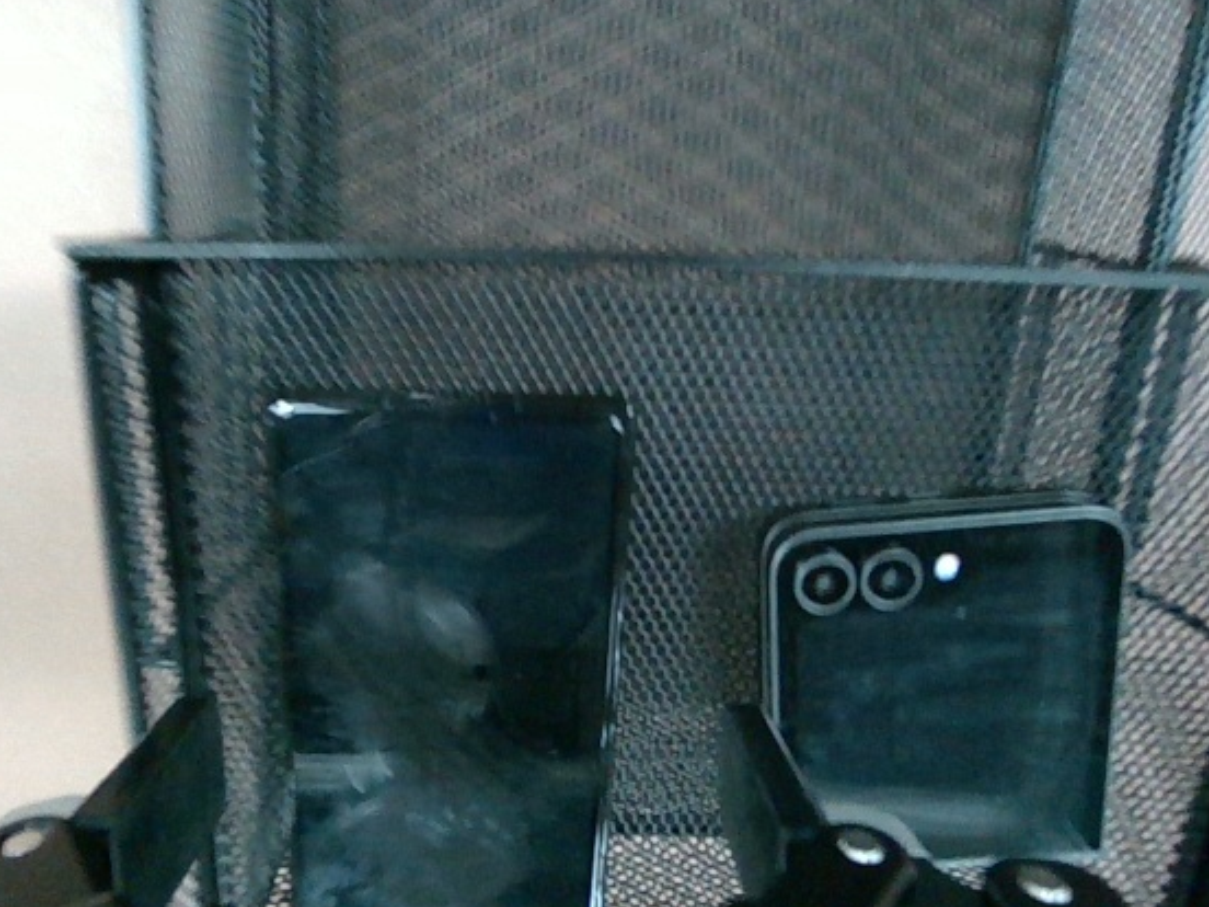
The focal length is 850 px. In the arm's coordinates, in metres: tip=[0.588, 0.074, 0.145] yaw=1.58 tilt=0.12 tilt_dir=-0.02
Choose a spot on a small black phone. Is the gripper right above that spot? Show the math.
Small black phone: pixel (940, 651)
Going straight down, the gripper lands at: (484, 680)
Error right in the image ≈ 0.092 m
Error up in the image ≈ 0.010 m
Image right, in the arm's axes = (cos(yaw), sin(yaw)) = (cos(1.58), sin(1.58)) = (-0.009, 1.000)
Image up, in the arm's axes = (-sin(yaw), cos(yaw)) = (-1.000, -0.009)
Move = error right × image right + error up × image up = 0.092 × (-0.009, 1.000) + 0.010 × (-1.000, -0.009) = (-0.011, 0.092) m
Target = tip + move = (0.588, 0.074) + (-0.011, 0.092) = (0.577, 0.166) m
Distance to move = √((-0.011)² + 0.092²) = 0.093 m
Lined up (within 0.02 m)? 0.093 ≥ 0.02, so no
